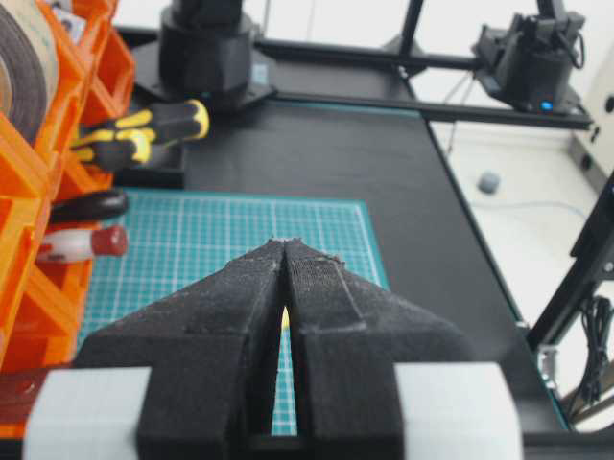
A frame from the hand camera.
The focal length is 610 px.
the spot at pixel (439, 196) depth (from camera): 0.727 m
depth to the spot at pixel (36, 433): 0.062 m
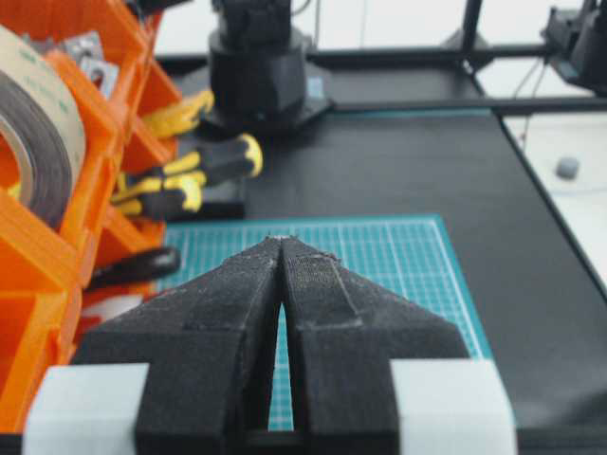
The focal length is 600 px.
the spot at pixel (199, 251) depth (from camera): 0.592 m
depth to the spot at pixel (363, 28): 1.933 m
